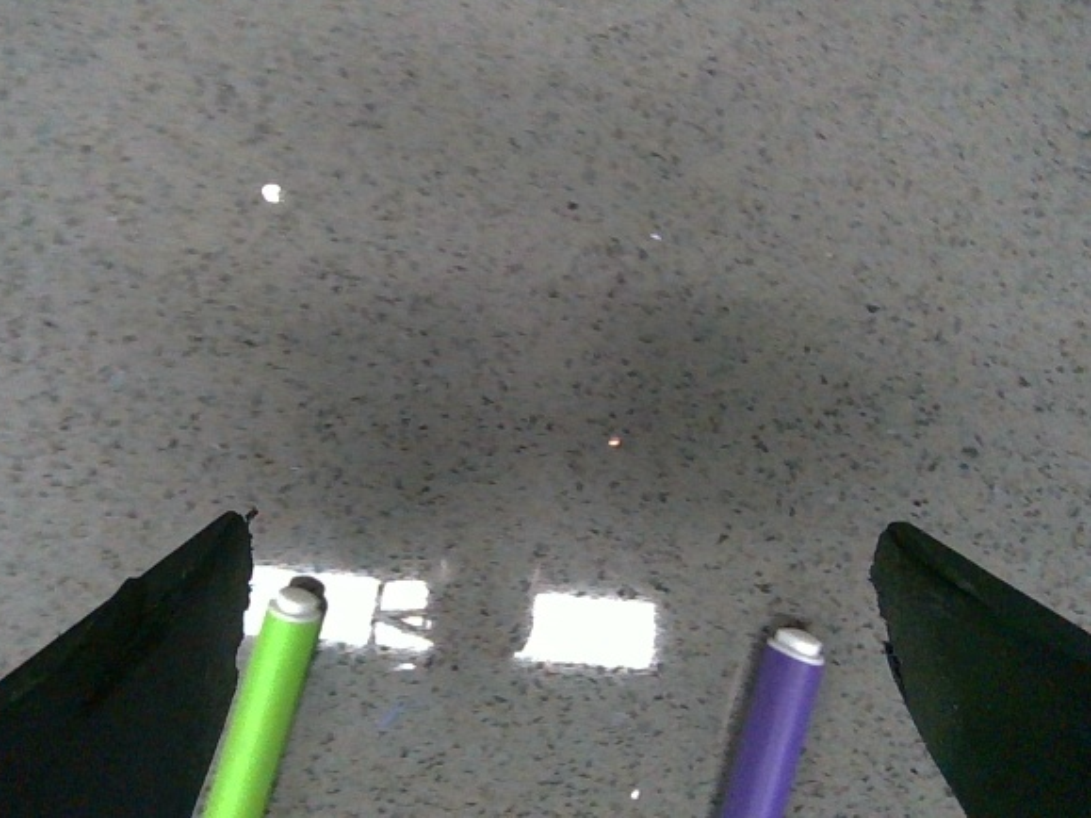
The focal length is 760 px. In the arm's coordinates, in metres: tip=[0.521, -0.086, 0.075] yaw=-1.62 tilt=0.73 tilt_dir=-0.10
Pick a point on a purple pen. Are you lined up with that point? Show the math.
Purple pen: pixel (792, 666)
Where the gripper would land, going straight down: (490, 533)
Error right in the image ≈ 0.080 m
Error up in the image ≈ -0.033 m
Image right, in the arm's axes = (cos(yaw), sin(yaw)) = (cos(-1.62), sin(-1.62)) = (-0.049, -0.999)
Image up, in the arm's axes = (-sin(yaw), cos(yaw)) = (0.999, -0.049)
Move = error right × image right + error up × image up = 0.080 × (-0.049, -0.999) + (-0.033) × (0.999, -0.049) = (-0.037, -0.078) m
New position = tip + move = (0.521, -0.086) + (-0.037, -0.078) = (0.484, -0.164) m
Distance to move = √((-0.037)² + (-0.078)²) = 0.086 m
Lined up (within 0.02 m)? 0.086 ≥ 0.02, so no
